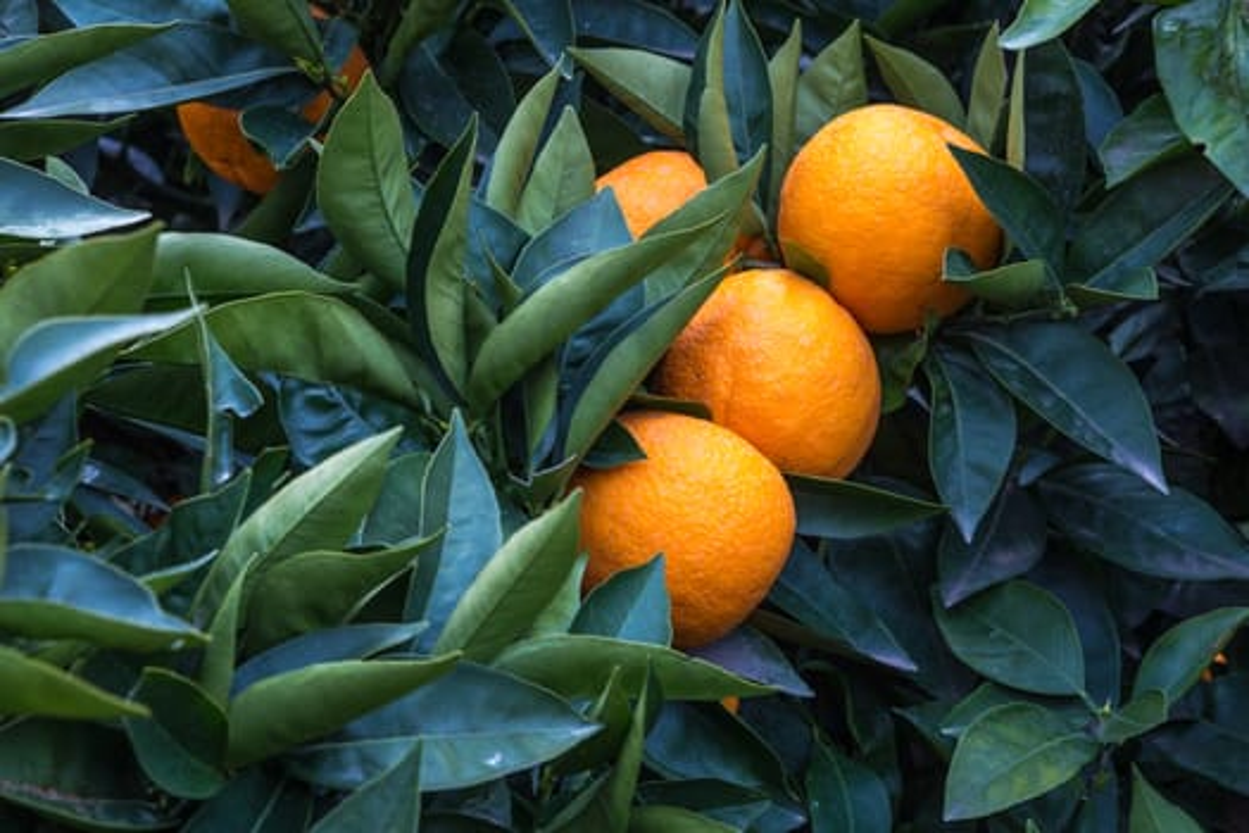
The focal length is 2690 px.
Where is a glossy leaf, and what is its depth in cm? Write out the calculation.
Location: (450, 734)
Opposite edges: (289, 760), (576, 712)
Size in the image = √((576 - 289)² + (760 - 712)²) = 291 px
Real size ≈ 8.4 cm
Distance from the camera = focal length · real size / size in the image = 2690 · 8.4 / 291 = 77.6 cm
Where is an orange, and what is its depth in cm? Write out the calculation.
Location: (691, 520)
Opposite edges: (619, 417), (762, 598)
Size in the image = √((762 - 619)² + (598 - 417)²) = 231 px
Real size ≈ 8.0 cm
Distance from the camera = focal length · real size / size in the image = 2690 · 8.0 / 231 = 93.2 cm
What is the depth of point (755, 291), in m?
0.984
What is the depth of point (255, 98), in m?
1.101
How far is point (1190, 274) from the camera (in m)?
1.128
